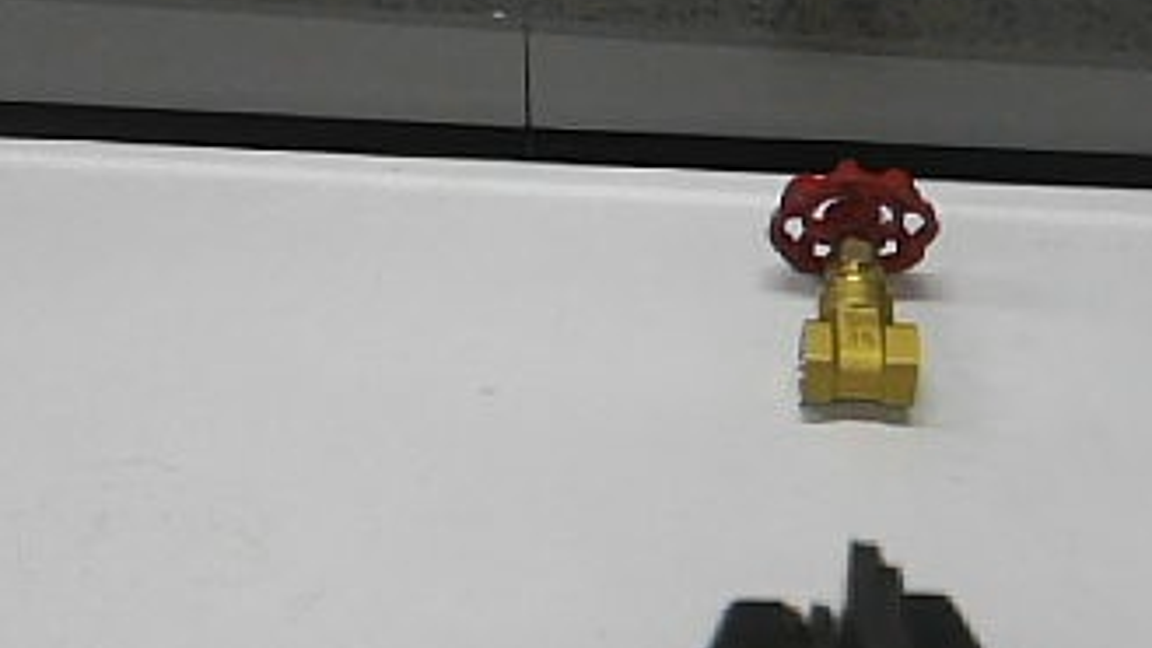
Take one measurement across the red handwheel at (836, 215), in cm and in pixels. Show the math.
Physical size ≈ 5.0 cm
Opposite edges: (775, 215), (936, 215)
Size in the image = 936 - 775 = 161 px
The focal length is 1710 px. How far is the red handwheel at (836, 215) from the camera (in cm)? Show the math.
Depth = focal length * physical size / size in the image = 1710 * 5.0 / 161 = 53.1 cm
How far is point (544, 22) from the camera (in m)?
0.556
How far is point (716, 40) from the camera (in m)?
0.573
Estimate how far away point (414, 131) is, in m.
0.593
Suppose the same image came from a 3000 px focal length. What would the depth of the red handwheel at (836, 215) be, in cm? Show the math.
Depth = focal length * physical size / size in the image = 3000 * 5.0 / 161 = 93.2 cm
